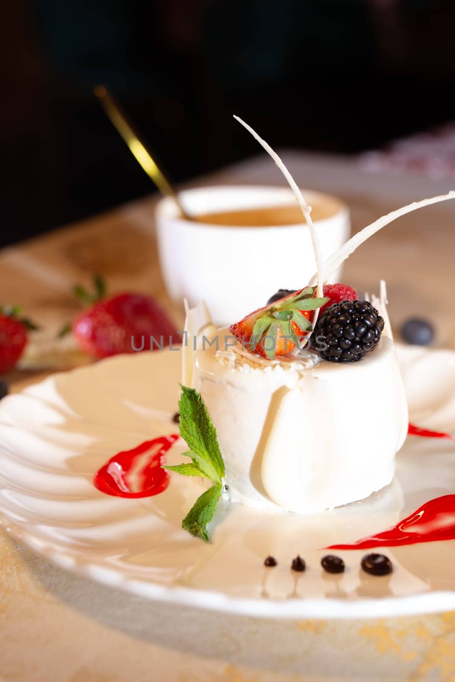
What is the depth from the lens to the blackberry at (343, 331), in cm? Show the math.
Edges: (313, 331), (383, 330)
True span parallel to the image plane ~ 2.1 cm
Apparent span = sqrt((383 - 313)**2 + (331 - 330)**2) = 70 px
Focal length ~ 1310 px
Depth = focal length * true span / apparent span = 1310 * 2.1 / 70 = 39.3 cm
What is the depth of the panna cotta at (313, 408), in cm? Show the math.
Edges: (194, 385), (403, 385)
True span parallel to the image plane ~ 6.4 cm
Apparent span = 403 - 194 = 209 px
Depth = focal length * true span / apparent span = 1310 * 6.4 / 209 = 40.1 cm
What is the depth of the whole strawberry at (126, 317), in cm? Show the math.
Edges: (71, 330), (177, 330)
True span parallel to the image plane ~ 4.4 cm
Apparent span = 177 - 71 = 106 px
Depth = focal length * true span / apparent span = 1310 * 4.4 / 106 = 54.4 cm
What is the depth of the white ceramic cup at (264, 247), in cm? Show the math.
Edges: (156, 239), (348, 239)
True span parallel to the image plane ~ 7.8 cm
Apparent span = 348 - 156 = 192 px
Depth = focal length * true span / apparent span = 1310 * 7.8 / 192 = 53.2 cm
